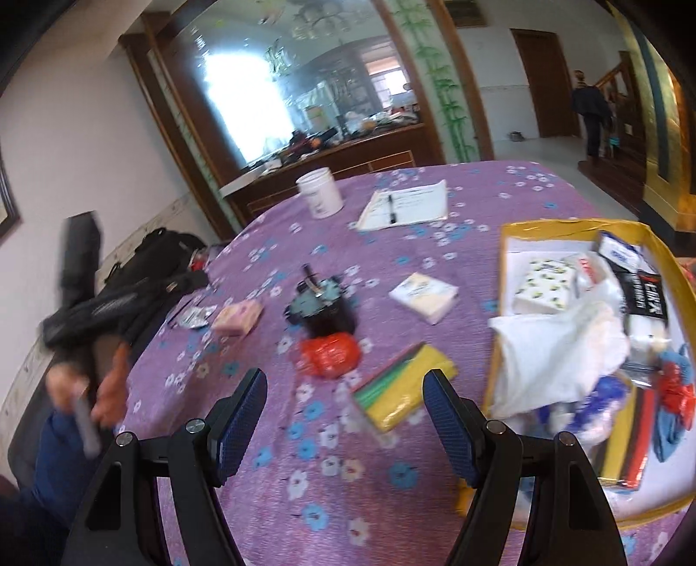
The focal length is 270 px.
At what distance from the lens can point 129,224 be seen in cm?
121.8

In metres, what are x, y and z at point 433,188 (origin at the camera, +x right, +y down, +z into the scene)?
(0.198, -0.245, 0.525)

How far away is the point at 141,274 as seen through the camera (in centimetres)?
114.4

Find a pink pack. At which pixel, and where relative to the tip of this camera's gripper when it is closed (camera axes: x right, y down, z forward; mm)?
(239, 318), offset (-149, -11, 234)

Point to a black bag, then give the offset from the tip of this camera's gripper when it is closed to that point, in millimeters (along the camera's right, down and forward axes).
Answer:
(148,257), offset (-1091, -279, 1063)

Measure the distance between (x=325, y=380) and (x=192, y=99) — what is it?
6.002 feet

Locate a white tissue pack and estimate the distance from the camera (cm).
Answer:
(424, 296), 27.4 cm

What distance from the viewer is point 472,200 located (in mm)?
440

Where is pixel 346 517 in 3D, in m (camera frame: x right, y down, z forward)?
(0.003, 0.158, 0.148)

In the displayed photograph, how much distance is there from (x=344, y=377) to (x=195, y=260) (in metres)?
1.316

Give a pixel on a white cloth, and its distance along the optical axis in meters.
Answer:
(561, 348), 0.143 meters

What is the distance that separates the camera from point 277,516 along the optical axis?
0.526 feet

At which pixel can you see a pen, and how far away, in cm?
(392, 210), 50.8 cm

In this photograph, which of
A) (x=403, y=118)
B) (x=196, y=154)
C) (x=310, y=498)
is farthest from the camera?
(x=196, y=154)

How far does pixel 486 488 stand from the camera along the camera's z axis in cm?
4.7

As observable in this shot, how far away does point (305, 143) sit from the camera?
1.205m

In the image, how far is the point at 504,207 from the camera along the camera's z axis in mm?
383

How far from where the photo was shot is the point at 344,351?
0.249 m

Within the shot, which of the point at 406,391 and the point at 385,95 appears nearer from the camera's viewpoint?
the point at 406,391

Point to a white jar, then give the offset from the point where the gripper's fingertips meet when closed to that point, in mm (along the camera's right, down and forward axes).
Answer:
(320, 196), offset (-54, -278, 458)

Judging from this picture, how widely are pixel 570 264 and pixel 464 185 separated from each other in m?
0.365

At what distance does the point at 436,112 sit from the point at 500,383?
53.07 inches

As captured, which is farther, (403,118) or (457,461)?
(403,118)
